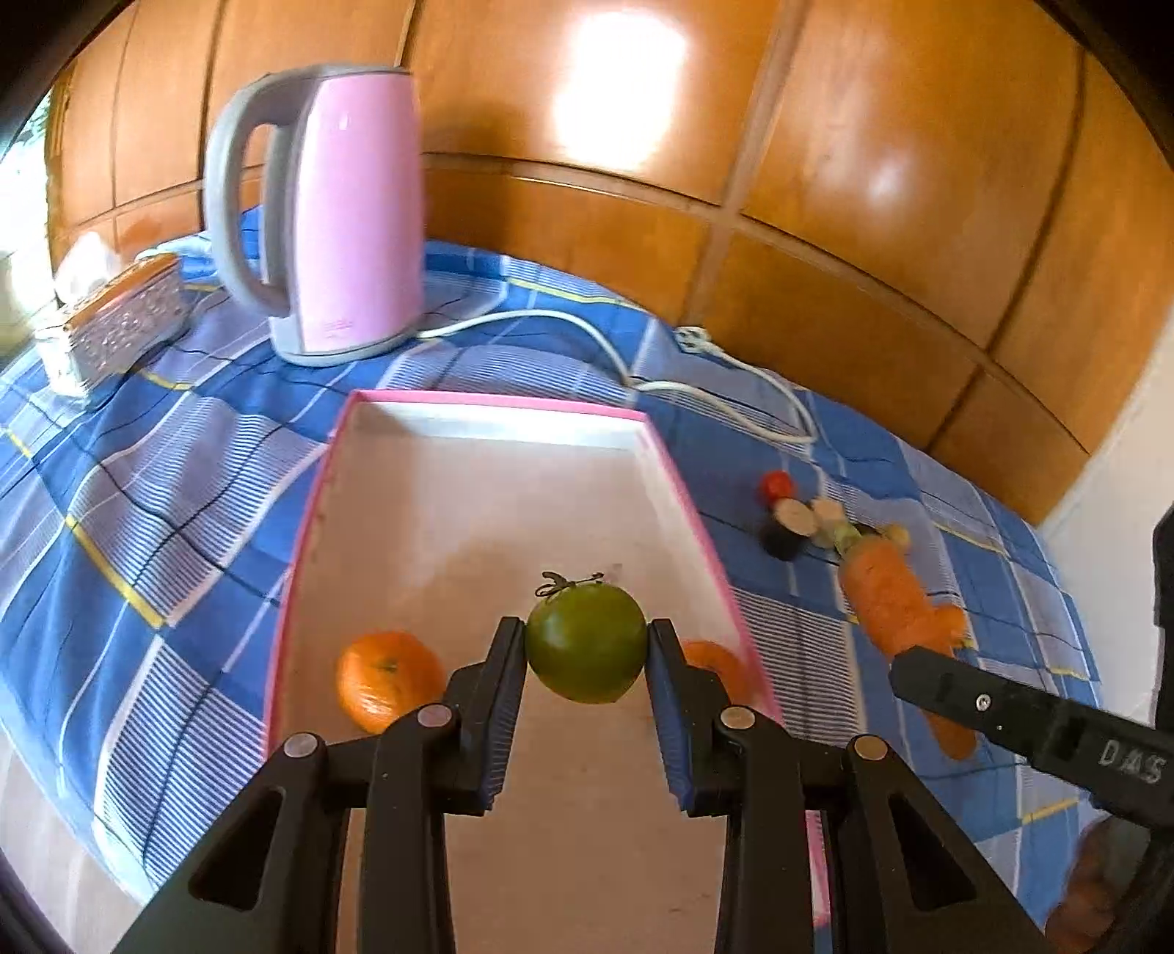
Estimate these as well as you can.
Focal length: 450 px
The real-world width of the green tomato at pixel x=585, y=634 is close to 3 cm.
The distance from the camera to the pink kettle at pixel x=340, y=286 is 26 cm.
